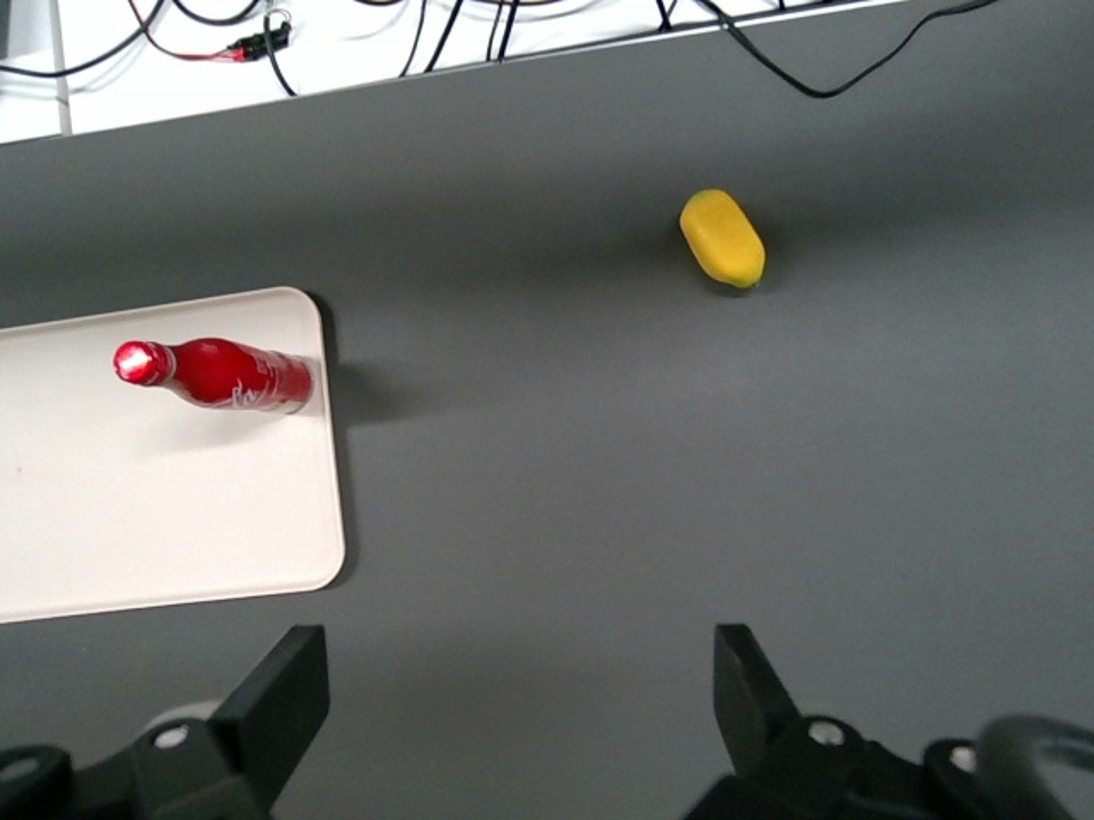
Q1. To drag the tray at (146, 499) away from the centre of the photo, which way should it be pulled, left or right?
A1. left

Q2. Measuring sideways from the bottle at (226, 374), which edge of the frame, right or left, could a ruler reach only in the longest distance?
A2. right

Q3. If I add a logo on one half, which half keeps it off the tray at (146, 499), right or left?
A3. right

